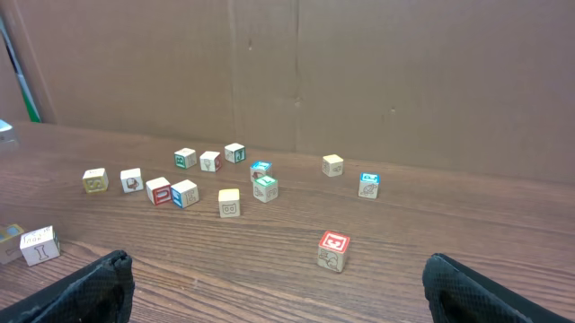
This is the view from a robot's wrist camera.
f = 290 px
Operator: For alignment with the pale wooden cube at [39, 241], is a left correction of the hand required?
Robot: yes
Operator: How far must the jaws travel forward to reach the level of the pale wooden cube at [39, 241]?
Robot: Roughly 19.5 cm.
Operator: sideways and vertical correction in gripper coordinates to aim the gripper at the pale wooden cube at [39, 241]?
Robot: Left: 29.0 cm; down: 15.7 cm.
